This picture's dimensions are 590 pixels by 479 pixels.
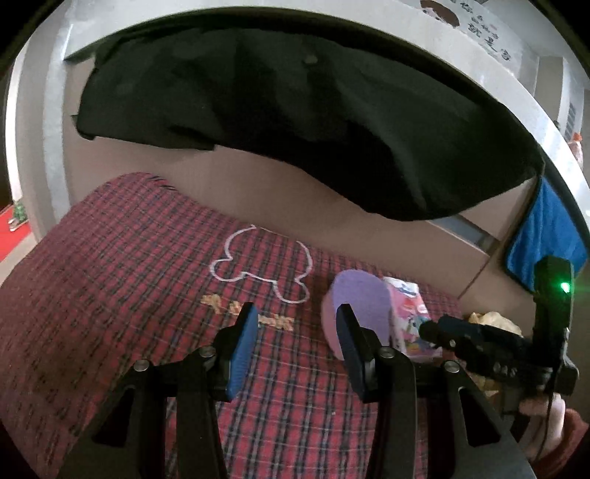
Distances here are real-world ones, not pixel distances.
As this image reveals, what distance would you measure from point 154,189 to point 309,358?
29.3 centimetres

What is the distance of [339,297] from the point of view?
0.204 metres

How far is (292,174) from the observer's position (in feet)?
0.868

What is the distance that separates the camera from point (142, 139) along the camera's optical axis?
9.06 inches

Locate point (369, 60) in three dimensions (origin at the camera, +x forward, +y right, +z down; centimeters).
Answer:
(15.4, 7.1, -18.2)

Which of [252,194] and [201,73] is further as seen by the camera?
[252,194]

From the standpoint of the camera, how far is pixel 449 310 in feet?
0.896

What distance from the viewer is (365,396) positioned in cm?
6.3

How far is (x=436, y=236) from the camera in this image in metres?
0.268

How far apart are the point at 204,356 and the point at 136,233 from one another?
225 mm

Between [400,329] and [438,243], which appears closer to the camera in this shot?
[400,329]

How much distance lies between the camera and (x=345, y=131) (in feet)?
0.583

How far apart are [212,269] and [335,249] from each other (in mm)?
165

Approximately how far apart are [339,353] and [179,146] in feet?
0.999

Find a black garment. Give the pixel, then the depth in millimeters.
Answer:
(295, 110), 187 millimeters

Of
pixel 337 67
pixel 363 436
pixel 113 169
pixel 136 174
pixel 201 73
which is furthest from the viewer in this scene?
pixel 113 169

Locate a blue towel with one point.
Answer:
[549,235]

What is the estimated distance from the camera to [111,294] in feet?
0.516

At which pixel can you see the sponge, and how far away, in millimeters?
(359, 306), 203 millimeters

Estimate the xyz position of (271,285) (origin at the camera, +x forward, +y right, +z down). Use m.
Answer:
(0.232, -0.025, 0.037)

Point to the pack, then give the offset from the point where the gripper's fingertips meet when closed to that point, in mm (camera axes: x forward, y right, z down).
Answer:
(409,316), offset (81, 121, 36)
